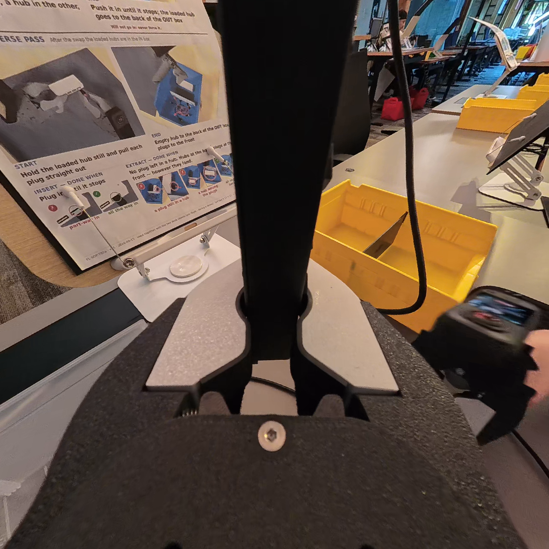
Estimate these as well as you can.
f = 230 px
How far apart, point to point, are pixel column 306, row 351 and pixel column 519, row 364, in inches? Around 9.1 inches
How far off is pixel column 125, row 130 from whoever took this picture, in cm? Around 26.1 centimetres
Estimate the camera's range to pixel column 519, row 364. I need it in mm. Around 191 millimetres
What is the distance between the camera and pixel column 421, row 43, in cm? Around 406.6 centimetres
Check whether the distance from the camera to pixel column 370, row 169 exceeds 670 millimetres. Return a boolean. True
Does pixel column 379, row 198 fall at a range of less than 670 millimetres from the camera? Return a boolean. True
